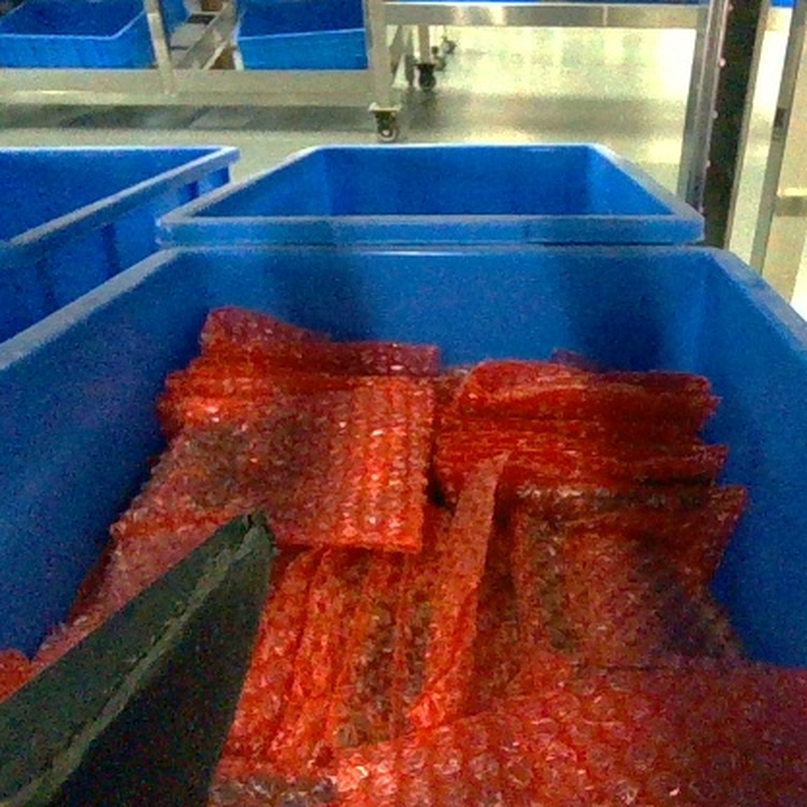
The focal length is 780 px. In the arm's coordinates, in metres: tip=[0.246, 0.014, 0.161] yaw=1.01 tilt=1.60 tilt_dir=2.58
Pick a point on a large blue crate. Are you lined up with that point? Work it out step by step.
Large blue crate: at (14, 459)
Spot straight below the gripper: below the picture
Error right in the picture ≈ -0.204 m
Error up in the picture ≈ 0.165 m
Picture right, in the arm's axes = (cos(yaw), sin(yaw)) = (cos(1.01), sin(1.01)) = (0.532, 0.847)
Picture up, in the arm's axes = (-sin(yaw), cos(yaw)) = (-0.847, 0.532)
Move = error right × picture right + error up × picture up = -0.204 × (0.532, 0.847) + 0.165 × (-0.847, 0.532) = (-0.248, -0.085) m
New position = tip + move = (0.246, 0.014) + (-0.248, -0.085) = (-0.002, -0.071) m
Distance to move = √((-0.248)² + (-0.085)²) = 0.262 m
Lined up (within 0.02 m)? 0.262 ≥ 0.02, so no
